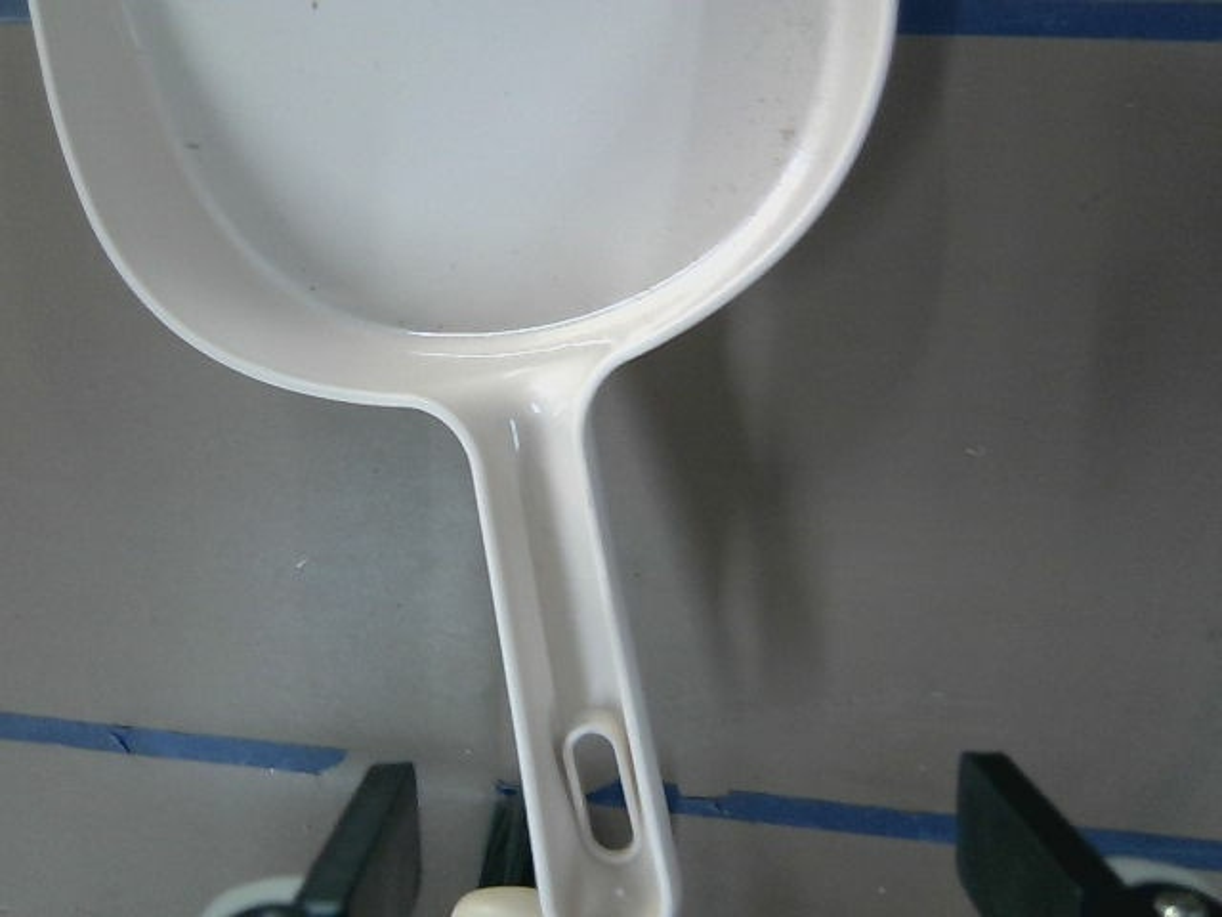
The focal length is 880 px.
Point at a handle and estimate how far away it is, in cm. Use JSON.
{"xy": [566, 648], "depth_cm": 21.2}
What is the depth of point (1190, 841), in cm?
26.0
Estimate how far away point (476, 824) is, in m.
0.289
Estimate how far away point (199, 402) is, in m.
0.281
